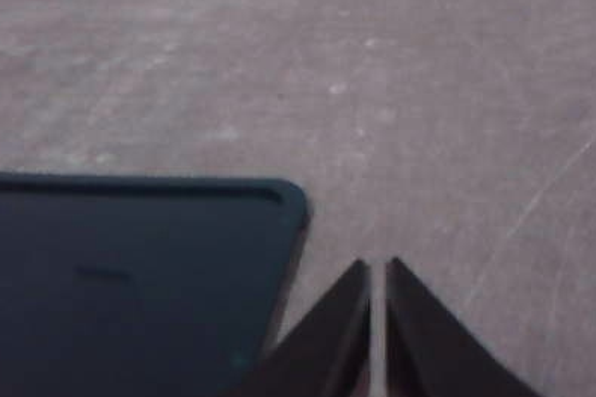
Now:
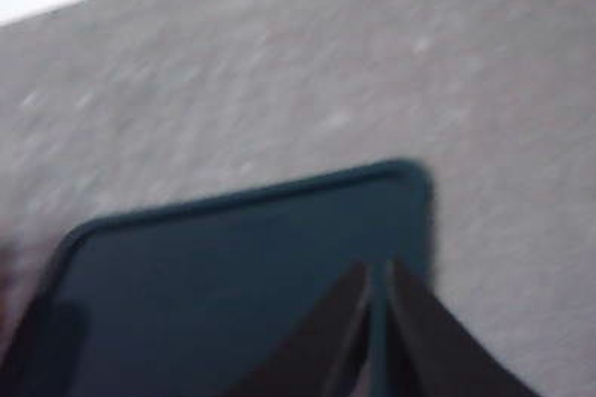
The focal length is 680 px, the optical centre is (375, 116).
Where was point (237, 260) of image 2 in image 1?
[55, 242]
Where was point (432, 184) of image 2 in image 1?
[310, 214]
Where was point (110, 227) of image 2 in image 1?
out of view
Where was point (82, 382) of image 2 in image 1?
out of view
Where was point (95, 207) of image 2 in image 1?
out of view
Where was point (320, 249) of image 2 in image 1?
[159, 251]
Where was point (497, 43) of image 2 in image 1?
[414, 103]
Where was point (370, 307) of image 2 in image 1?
on the gripper
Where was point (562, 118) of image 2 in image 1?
[463, 181]
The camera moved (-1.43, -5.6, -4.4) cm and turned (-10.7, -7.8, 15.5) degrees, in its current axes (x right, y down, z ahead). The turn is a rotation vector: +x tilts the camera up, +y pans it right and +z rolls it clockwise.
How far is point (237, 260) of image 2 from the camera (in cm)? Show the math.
Match in image 1: (55, 242)
Lens distortion: small
With the camera's turn undone = (55, 242) rotated by (10.7, 7.8, -15.5) degrees = (192, 175)
Disparity in y = 175 - 260 = -85 px
Pixels from centre = 175 - 116 = 59 px
Depth = (focal length * move down - pixels from centre * move ahead) / disparity = (680 * (-5.6) - 59 * (-4.4)) / (-85) = (-3808 - (-259.6)) / (-85) = -3548.4 / (-85) = 41.7 cm
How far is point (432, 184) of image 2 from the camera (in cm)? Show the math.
Match in image 1: (310, 214)
Lens distortion: small
With the camera's turn undone = (310, 214) rotated by (10.7, 7.8, -15.5) degrees = (413, 89)
Disparity in y = 89 - 184 = -95 px
Pixels from centre = 89 - 116 = -27 px
Depth = (focal length * move down - pixels from centre * move ahead) / disparity = (680 * (-5.6) - (-27) * (-4.4)) / (-95) = (-3808 - 118.8) / (-95) = -3926.8 / (-95) = 41.3 cm
